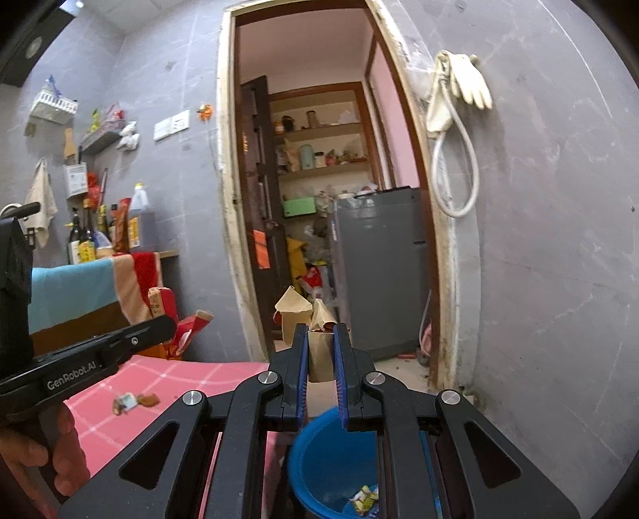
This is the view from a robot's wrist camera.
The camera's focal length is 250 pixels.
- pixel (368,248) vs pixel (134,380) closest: Pixel (134,380)
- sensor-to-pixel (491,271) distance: 65.2 cm
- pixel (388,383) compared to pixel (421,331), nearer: Pixel (388,383)
